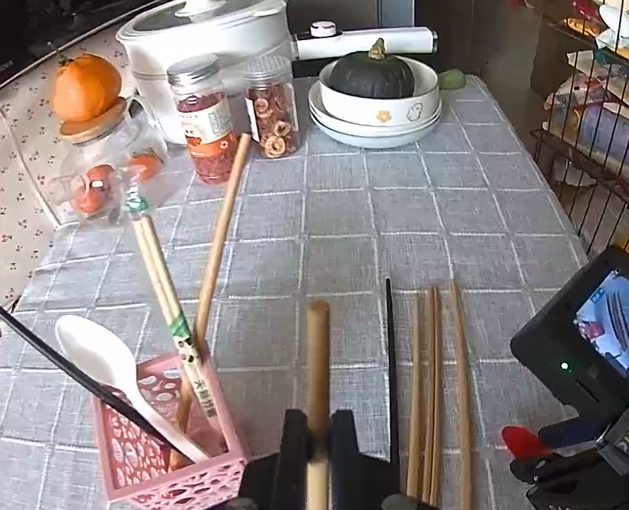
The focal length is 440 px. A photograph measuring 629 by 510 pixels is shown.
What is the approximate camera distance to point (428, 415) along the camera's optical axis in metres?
0.29

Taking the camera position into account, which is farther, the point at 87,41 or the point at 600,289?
the point at 87,41

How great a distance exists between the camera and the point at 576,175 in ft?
1.95

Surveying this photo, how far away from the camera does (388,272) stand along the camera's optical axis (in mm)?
389

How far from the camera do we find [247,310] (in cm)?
37.0

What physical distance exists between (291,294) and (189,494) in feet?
0.67

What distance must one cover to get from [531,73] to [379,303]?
4.094 ft

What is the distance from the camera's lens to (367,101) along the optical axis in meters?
0.47

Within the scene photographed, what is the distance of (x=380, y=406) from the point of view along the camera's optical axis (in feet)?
0.98

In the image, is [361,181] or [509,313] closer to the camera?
[509,313]

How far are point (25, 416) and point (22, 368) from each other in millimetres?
54

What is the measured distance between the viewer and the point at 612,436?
0.12 meters

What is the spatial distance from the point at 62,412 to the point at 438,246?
376 mm

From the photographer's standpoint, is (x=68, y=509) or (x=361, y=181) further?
(x=361, y=181)

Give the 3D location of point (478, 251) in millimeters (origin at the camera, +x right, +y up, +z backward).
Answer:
(157, 6, -398)

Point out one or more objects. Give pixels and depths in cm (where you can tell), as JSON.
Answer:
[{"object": "pink utensil basket", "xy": [161, 455]}, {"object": "squash", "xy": [371, 75], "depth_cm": 46.5}, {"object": "white spoon", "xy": [103, 364], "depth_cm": 21.4}, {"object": "wooden chopstick", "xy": [316, 364]}, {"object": "white pot", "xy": [210, 34], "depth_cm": 44.1}]

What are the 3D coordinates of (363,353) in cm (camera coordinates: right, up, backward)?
(3.8, -7.6, -33.2)

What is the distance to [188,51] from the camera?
44.8cm
